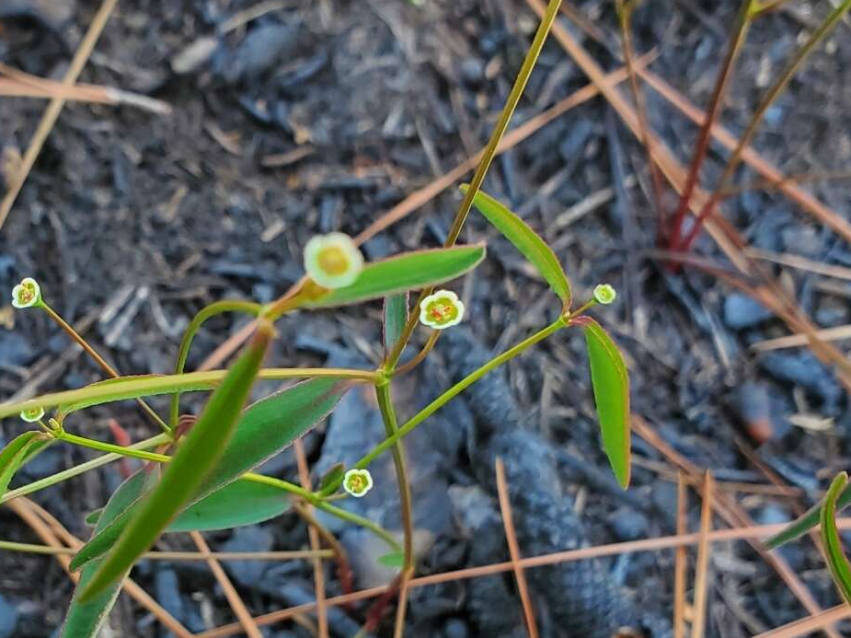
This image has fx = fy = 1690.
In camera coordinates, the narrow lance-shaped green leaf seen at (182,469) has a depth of 24.5 centimetres.
